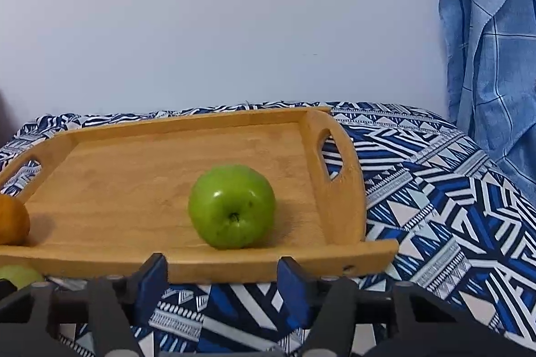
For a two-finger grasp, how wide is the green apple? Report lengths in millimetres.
55 millimeters
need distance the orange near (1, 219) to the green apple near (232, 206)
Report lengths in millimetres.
184 millimeters
